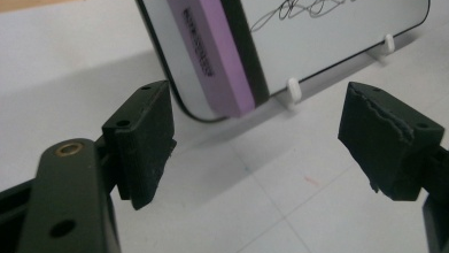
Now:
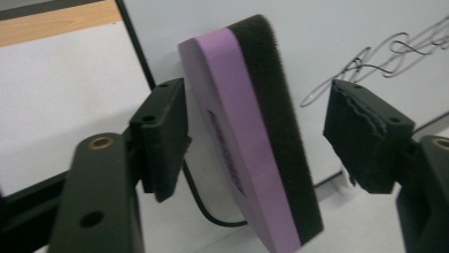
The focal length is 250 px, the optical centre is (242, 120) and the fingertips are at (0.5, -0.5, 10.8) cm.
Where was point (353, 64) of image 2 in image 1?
[286, 4]
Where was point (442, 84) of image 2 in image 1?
[355, 28]
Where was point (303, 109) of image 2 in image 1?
[255, 34]
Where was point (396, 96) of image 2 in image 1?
[321, 34]
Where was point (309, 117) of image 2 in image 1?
[261, 43]
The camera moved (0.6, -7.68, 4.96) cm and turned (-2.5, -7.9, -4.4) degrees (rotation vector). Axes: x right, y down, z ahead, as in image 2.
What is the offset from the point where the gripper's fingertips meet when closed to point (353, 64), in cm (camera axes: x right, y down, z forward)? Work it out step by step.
Match in image 1: (286, 4)
Lens distortion: small
With the camera's turn undone = (286, 4) rotated by (2.5, 7.9, 4.4) degrees = (334, -9)
Shift in y = -9 - 64 = -73 px
Pixels from centre = -9 - 120 = -129 px
Depth = (focal length * move down - pixels from centre * move ahead) / shift = (250 * (-7.68) - (-129) * 4.96) / (-73) = (-1920 - (-639.84)) / (-73) = -1280.16 / (-73) = 17.5 cm
Right of the camera = (x - centre x) * depth / focal length = (353 - 242) * 17.5 / 250 = 7.8 cm
Down from the camera = (y - centre y) * depth / focal length = (64 - 120) * 17.5 / 250 = -3.9 cm
From the fingertips = (right, down, depth) - fingertips = (7.8, -3.9, 17.5) - (0.5, -0.5, 10.8) = (7.3, -3.4, 6.7) cm
Between the fingers? no
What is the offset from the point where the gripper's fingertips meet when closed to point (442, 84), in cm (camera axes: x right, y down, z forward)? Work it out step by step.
Match in image 1: (355, 28)
Lens distortion: small
With the camera's turn undone = (355, 28) rotated by (2.5, 7.9, 4.4) degrees = (410, 19)
Shift in y = 19 - 84 = -65 px
Pixels from centre = 19 - 120 = -101 px
Depth = (focal length * move down - pixels from centre * move ahead) / shift = (250 * (-7.68) - (-101) * 4.96) / (-65) = (-1920 - (-500.96)) / (-65) = -1419.04 / (-65) = 21.8 cm
Right of the camera ≈ 17.7 cm
Down from the camera ≈ -3.2 cm
From the fingertips = (right, down, depth) - fingertips = (17.7, -3.2, 21.8) - (0.5, -0.5, 10.8) = (17.2, -2.7, 11.0) cm
Between the fingers? no
